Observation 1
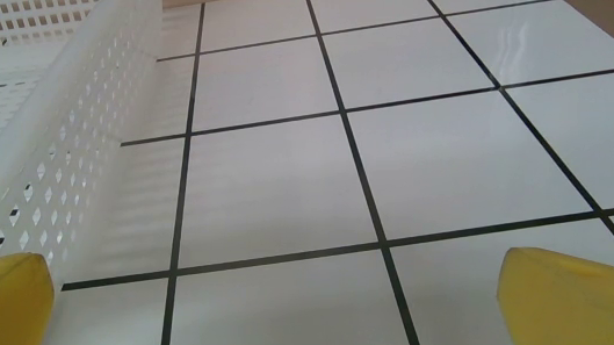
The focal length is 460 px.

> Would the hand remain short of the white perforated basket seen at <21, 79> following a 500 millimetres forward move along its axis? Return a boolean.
false
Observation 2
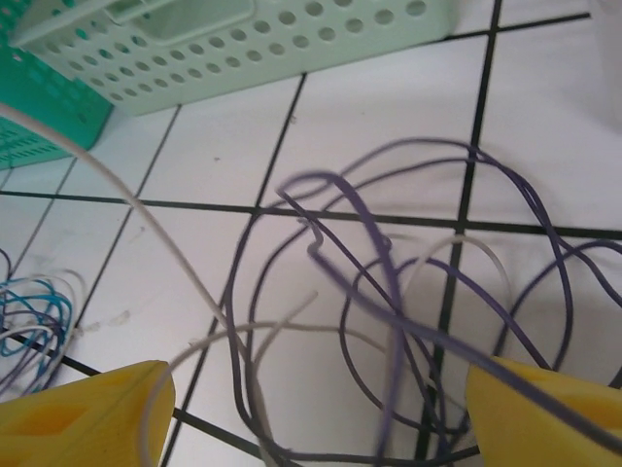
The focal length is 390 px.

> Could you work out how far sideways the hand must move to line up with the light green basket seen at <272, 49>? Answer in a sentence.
My estimate is 23 millimetres to the left.
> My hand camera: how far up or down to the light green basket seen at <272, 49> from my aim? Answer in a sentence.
Go 71 millimetres up.
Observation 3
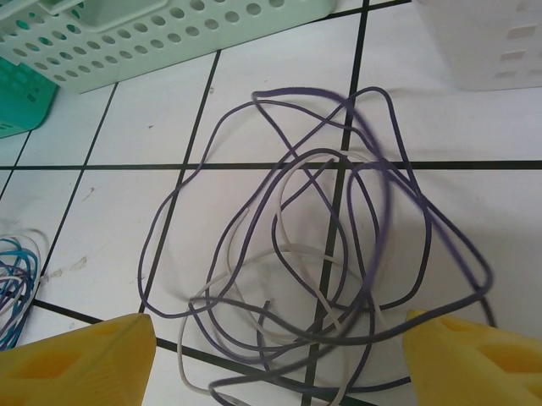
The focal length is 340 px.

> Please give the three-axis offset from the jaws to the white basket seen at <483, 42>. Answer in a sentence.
Move the gripper 73 millimetres to the right, 72 millimetres up and 63 millimetres forward.
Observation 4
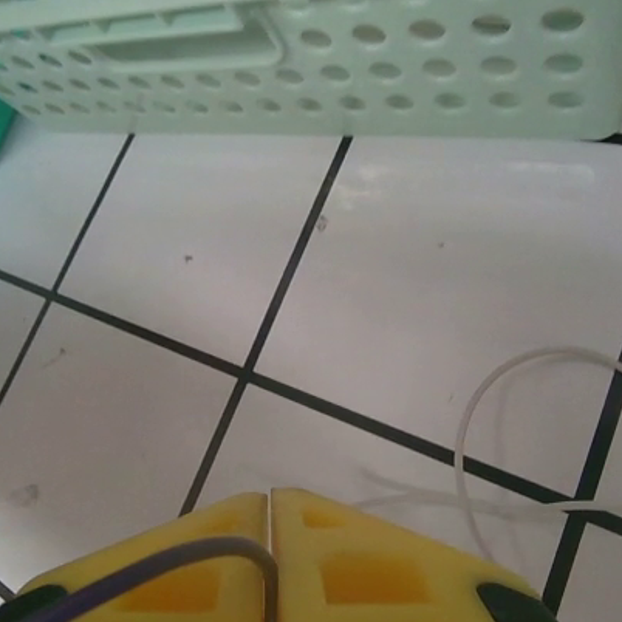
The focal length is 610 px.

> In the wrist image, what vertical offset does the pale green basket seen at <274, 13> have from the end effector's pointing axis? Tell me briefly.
68 millimetres up.
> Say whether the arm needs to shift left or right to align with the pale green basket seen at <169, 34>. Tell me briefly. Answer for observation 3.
Left, as far as I can tell.
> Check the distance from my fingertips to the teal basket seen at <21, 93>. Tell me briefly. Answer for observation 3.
307 millimetres, roughly.
